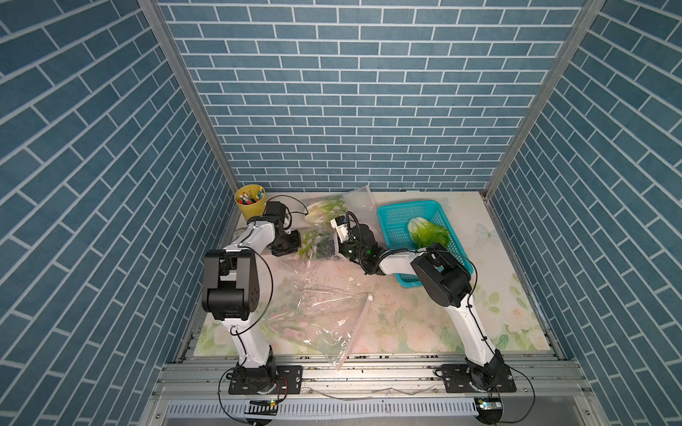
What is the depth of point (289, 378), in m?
0.75
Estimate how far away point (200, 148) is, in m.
0.98
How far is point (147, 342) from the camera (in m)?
0.71
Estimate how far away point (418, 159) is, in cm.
113.1
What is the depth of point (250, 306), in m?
0.52
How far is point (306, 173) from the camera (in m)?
1.18
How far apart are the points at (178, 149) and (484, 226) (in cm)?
119.0
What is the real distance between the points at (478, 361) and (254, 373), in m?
0.55
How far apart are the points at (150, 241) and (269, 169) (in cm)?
55.7
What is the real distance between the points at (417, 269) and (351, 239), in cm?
26.8
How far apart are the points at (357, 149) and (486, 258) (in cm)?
67.5
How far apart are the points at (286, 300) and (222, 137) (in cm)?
68.4
